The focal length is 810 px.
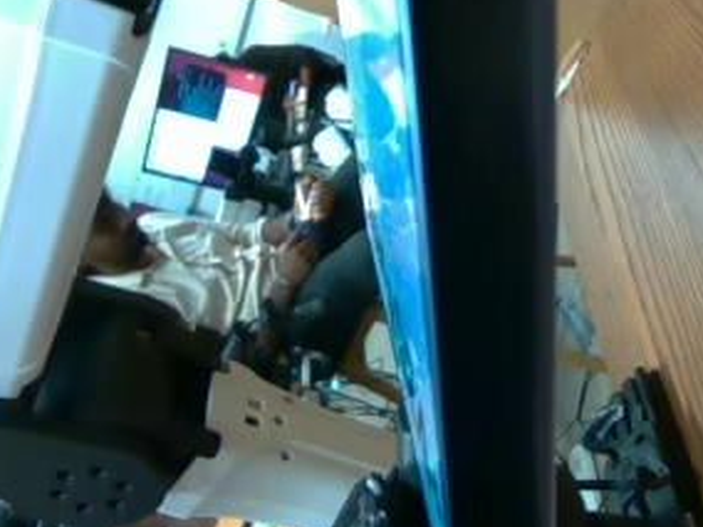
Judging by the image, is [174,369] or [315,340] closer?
[174,369]

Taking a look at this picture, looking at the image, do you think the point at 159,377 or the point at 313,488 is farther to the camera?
the point at 313,488

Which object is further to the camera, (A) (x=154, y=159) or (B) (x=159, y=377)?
(A) (x=154, y=159)

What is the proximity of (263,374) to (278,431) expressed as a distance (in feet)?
5.099

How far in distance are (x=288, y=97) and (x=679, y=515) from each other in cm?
291.9

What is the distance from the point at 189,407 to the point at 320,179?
194.4 cm

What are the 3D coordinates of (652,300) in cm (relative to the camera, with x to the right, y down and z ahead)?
(24.6, 3.1, 63.6)

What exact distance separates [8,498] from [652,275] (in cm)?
49.0

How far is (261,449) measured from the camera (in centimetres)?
39.5

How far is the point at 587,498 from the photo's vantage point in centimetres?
63.5

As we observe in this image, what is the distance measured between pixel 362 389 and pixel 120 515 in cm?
165.2

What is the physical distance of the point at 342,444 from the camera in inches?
16.69

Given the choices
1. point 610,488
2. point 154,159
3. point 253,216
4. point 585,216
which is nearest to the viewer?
point 610,488

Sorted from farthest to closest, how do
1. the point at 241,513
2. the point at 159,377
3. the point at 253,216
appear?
the point at 253,216, the point at 241,513, the point at 159,377

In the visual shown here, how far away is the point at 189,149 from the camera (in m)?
2.978

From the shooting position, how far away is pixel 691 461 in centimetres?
54.8

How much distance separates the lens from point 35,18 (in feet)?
0.804

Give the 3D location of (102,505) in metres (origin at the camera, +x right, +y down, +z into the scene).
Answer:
(-0.108, 0.107, 0.374)

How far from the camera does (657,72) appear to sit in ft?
2.314

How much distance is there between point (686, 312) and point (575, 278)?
185 millimetres

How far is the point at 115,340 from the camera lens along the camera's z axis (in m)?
0.375

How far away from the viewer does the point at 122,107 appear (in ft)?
0.890

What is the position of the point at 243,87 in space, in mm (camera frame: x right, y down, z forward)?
(-388, -647, 2994)
